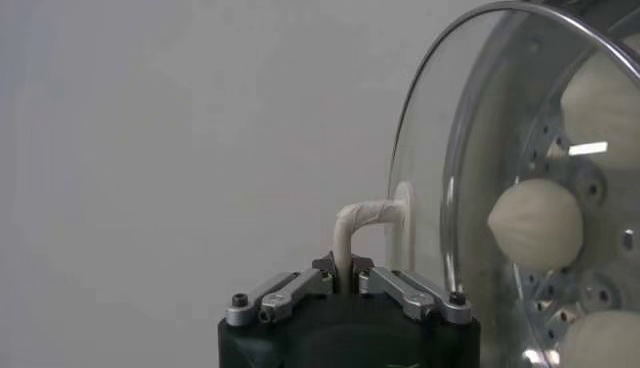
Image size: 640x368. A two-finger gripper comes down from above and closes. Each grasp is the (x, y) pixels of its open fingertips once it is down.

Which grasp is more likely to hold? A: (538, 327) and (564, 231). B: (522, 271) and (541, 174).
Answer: B

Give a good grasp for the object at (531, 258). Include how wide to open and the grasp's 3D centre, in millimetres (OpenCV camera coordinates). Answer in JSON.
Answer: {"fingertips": [[520, 178], [555, 274]], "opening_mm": 87, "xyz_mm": [176, 27, 266]}

